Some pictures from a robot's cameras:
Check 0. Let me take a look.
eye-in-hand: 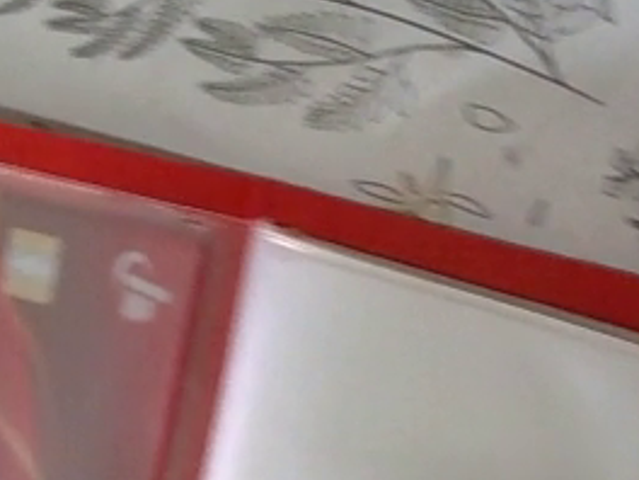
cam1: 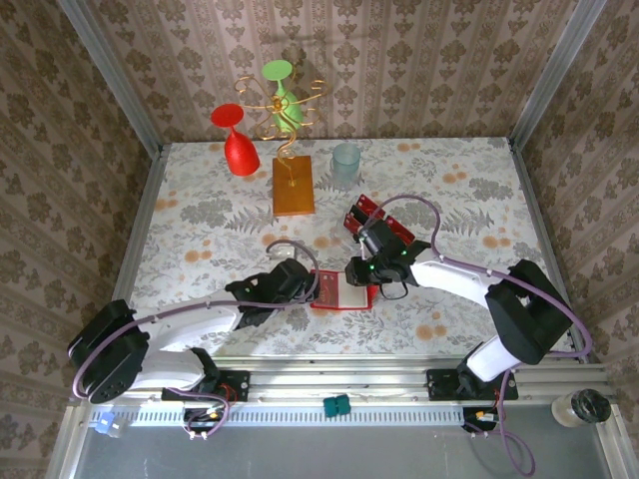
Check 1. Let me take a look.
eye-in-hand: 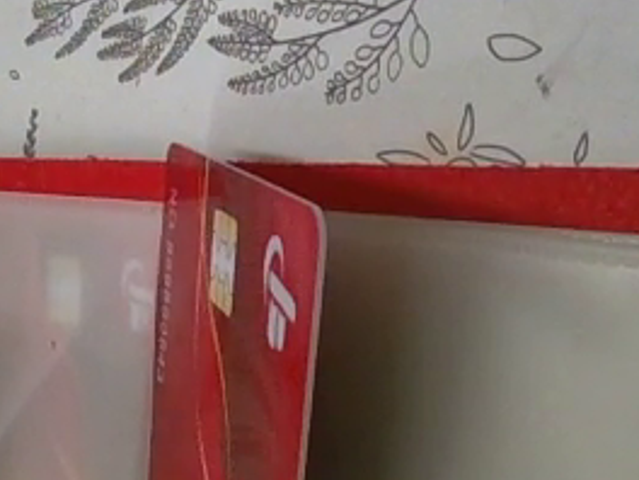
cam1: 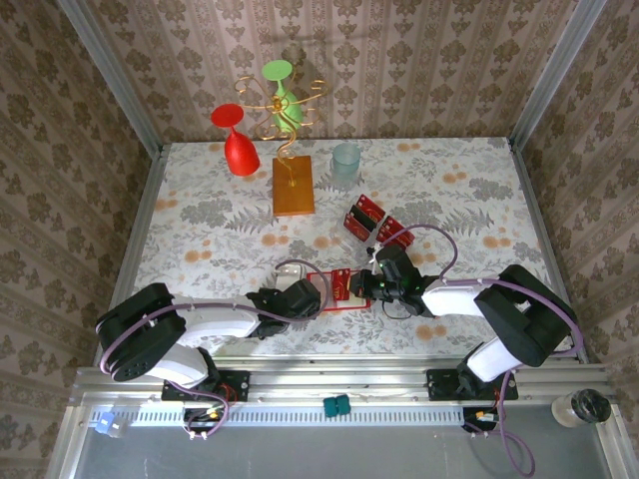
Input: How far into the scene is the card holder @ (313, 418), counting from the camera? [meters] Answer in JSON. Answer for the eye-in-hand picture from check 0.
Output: {"estimate_m": 0.14}
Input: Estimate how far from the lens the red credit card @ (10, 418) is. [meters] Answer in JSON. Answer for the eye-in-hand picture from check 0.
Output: {"estimate_m": 0.15}
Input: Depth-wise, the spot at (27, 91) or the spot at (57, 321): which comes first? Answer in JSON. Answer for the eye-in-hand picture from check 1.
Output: {"estimate": "spot at (57, 321)"}
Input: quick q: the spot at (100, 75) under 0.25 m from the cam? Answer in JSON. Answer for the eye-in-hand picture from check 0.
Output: {"estimate": true}
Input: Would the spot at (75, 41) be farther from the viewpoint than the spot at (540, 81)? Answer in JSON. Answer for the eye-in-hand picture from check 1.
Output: {"estimate": true}
